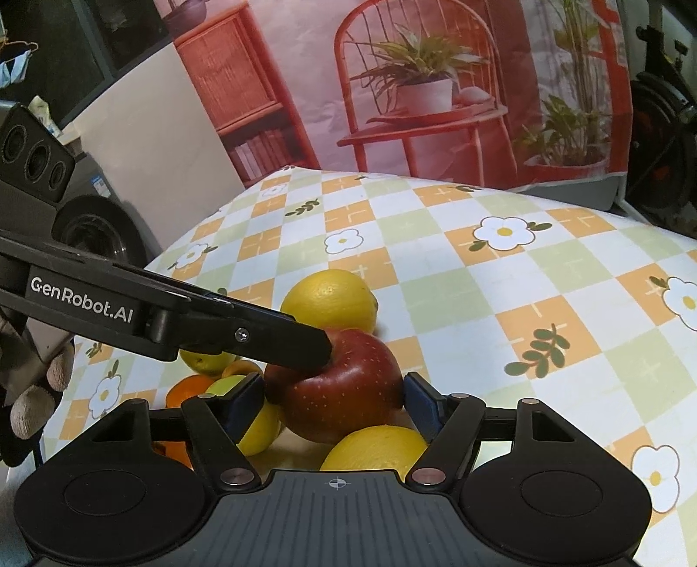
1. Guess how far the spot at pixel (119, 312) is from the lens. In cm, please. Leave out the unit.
7.5
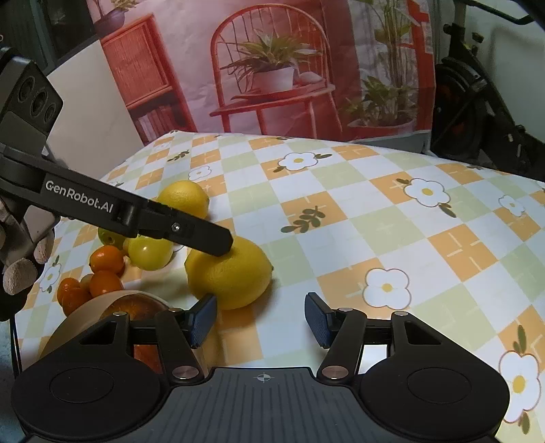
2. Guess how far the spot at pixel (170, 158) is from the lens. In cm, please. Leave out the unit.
47.5
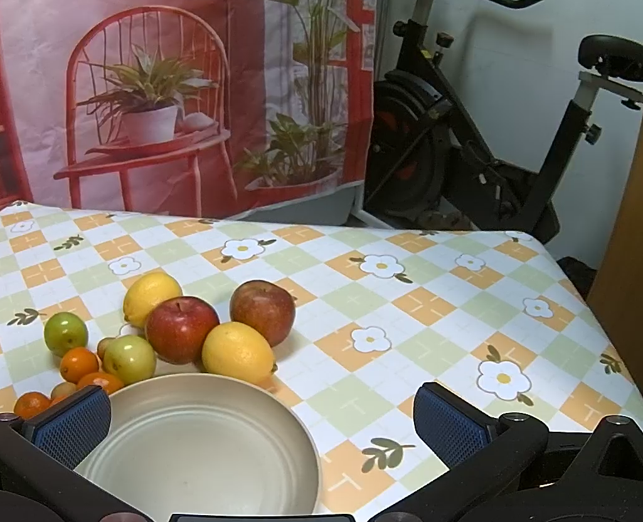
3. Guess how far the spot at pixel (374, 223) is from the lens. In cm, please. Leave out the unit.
159.2
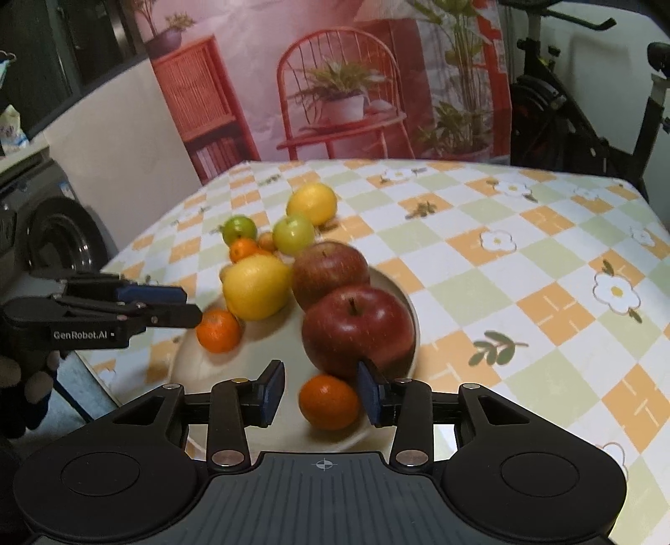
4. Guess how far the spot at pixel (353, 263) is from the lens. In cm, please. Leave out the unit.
22.4
